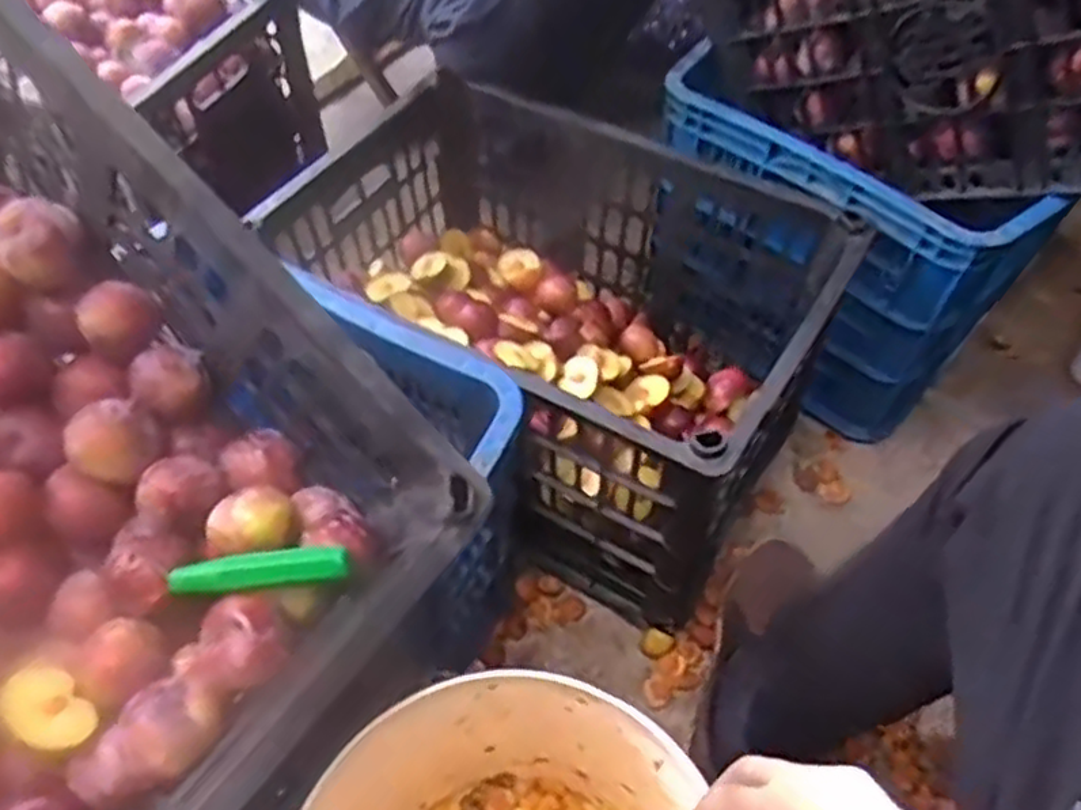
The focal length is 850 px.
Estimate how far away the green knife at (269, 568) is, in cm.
50.2
